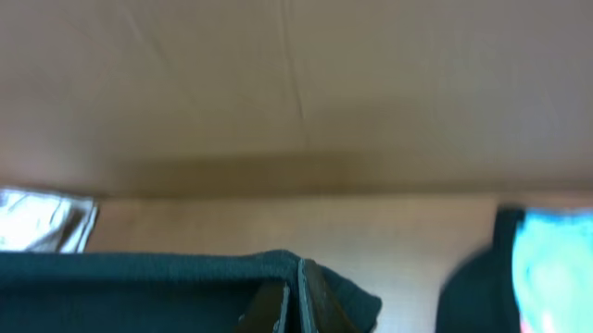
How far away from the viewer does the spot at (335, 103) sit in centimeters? Roughly 40.0 centimeters
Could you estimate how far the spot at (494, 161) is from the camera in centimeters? Roughly 49.2 centimeters
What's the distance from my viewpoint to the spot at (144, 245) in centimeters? Roughly 61.2 centimeters
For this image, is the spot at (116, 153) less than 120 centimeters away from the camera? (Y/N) Y
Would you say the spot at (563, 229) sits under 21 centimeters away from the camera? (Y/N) N
